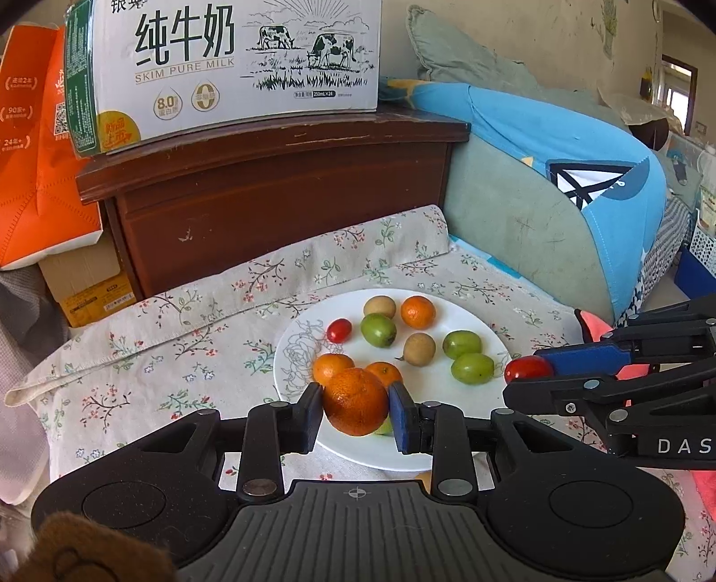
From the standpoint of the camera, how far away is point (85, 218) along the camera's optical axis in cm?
28.1

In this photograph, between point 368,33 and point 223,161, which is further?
point 368,33

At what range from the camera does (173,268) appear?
12.16 inches

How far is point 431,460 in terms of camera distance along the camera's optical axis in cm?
19.8

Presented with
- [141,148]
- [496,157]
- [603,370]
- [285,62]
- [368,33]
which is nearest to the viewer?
[603,370]

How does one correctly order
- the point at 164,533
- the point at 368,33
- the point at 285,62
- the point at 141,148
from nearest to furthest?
1. the point at 164,533
2. the point at 141,148
3. the point at 285,62
4. the point at 368,33

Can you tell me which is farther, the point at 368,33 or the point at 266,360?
the point at 368,33

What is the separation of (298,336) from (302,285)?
0.09 m

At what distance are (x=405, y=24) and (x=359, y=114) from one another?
1.453 feet

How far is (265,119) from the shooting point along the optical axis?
31.8cm

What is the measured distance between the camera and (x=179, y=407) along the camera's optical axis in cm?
23.1

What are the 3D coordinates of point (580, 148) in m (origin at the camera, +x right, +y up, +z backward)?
(0.257, 0.187, -0.292)

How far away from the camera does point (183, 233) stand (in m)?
0.30

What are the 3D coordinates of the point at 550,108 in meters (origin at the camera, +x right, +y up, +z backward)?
(0.241, 0.252, -0.312)

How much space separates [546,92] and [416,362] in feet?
3.55

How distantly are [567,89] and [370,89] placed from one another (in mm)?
1135

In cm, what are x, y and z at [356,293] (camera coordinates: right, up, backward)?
(-0.2, 1.7, -34.0)

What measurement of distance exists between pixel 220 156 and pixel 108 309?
0.32 meters

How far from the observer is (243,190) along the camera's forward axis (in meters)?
0.31

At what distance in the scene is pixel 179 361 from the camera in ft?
0.90

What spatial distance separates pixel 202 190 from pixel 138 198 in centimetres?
6.6

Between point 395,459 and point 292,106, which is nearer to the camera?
point 395,459

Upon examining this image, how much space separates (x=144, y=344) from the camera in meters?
0.28
